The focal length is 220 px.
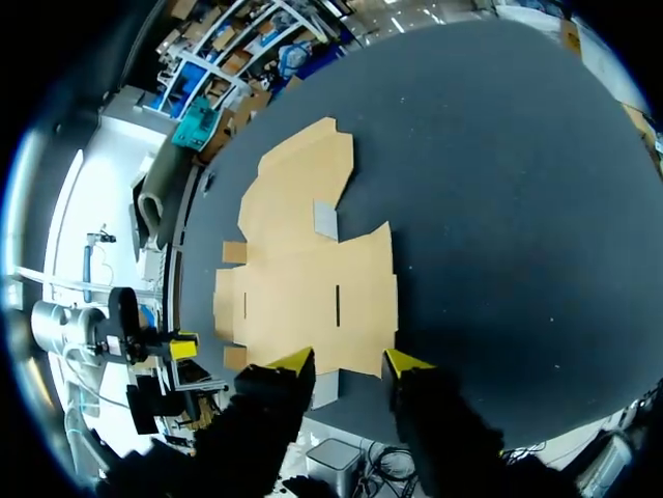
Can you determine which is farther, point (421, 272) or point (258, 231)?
point (258, 231)

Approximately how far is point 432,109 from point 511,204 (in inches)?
6.02

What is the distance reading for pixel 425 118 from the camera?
0.205m

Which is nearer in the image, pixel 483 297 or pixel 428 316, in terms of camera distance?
pixel 483 297

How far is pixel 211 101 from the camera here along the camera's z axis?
1.878 metres

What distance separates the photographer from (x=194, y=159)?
1.573 m

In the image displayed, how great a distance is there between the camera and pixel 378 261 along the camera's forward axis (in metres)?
0.210

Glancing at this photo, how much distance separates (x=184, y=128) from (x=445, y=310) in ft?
6.973

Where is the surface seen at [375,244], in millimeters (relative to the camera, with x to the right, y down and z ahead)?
(30, -21, 216)

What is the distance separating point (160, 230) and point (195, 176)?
0.719m

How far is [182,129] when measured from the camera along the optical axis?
1.170 meters

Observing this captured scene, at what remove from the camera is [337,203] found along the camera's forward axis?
25.7 centimetres

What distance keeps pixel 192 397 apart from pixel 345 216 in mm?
2313

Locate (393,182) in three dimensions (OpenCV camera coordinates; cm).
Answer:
(5.1, -9.0, 22.0)

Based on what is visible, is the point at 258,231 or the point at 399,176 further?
the point at 258,231

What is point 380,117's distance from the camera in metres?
0.242

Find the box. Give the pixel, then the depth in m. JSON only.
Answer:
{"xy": [306, 270], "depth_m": 0.268}

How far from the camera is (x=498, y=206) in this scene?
0.512 feet
